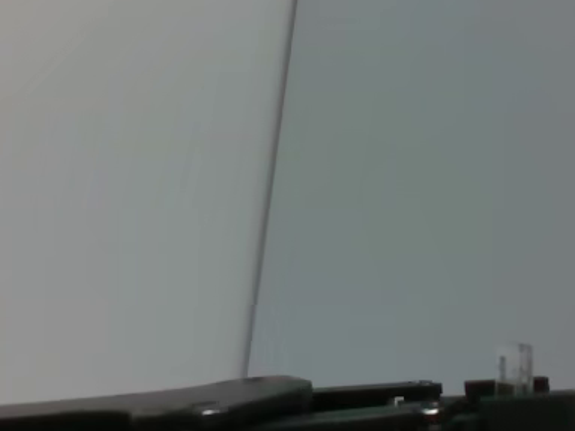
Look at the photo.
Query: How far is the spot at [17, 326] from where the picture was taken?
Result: Roughly 71.7 cm from the viewpoint.
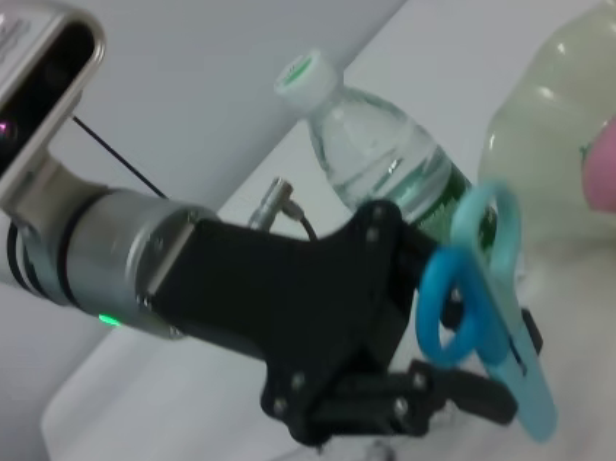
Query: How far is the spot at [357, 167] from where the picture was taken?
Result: Roughly 46.0 cm from the viewpoint.
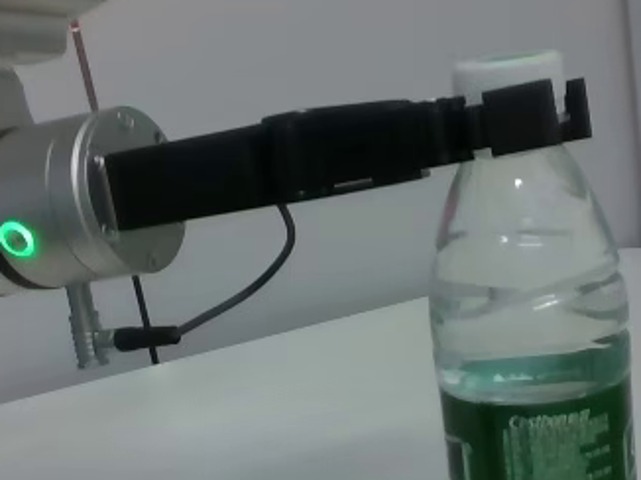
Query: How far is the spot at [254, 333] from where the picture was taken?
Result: Roughly 82.4 cm from the viewpoint.
